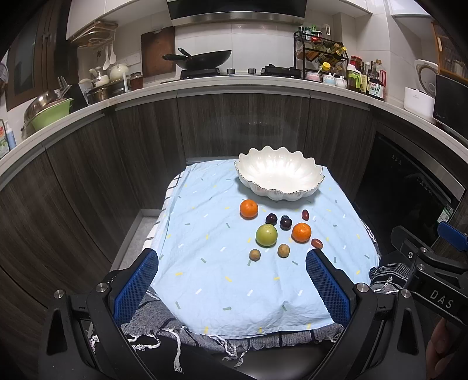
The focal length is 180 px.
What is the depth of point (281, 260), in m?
0.351
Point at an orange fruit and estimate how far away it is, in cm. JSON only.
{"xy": [301, 234], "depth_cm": 37.4}
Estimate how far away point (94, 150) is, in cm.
61.9
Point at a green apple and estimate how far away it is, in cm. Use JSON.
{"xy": [267, 234], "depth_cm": 36.8}
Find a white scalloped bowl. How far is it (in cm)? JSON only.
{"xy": [278, 174], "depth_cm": 61.6}
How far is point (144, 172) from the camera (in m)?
0.911
